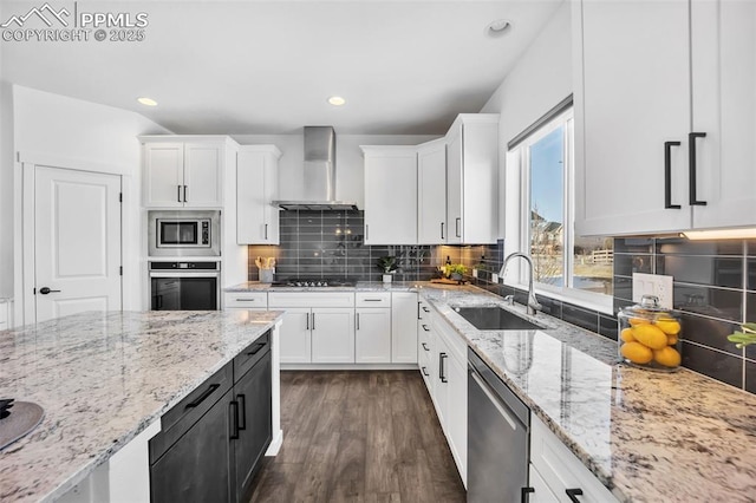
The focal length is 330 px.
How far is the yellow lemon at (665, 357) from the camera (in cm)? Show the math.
Opposite edges: (653, 358), (680, 358)
Actual size ≈ 9.0 cm
Size in pixels = 680 - 653 = 27 px
Distance = focal length · actual size / size in pixels = 330 · 9.0 / 27 = 110.0 cm
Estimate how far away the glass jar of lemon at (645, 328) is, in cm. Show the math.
Opposite edges: (649, 295), (649, 367)
Actual size ≈ 24.2 cm
Size in pixels = 367 - 295 = 72 px
Distance = focal length · actual size / size in pixels = 330 · 24.2 / 72 = 110.9 cm
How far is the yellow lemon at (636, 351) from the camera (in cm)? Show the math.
Opposite edges: (621, 344), (651, 361)
Actual size ≈ 11.5 cm
Size in pixels = √((651 - 621)² + (361 - 344)²) = 34 px
Distance = focal length · actual size / size in pixels = 330 · 11.5 / 34 = 111.6 cm
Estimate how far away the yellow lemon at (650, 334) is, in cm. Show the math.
Opposite edges: (635, 325), (665, 346)
Actual size ≈ 12.2 cm
Size in pixels = √((665 - 635)² + (346 - 325)²) = 37 px
Distance = focal length · actual size / size in pixels = 330 · 12.2 / 37 = 108.8 cm
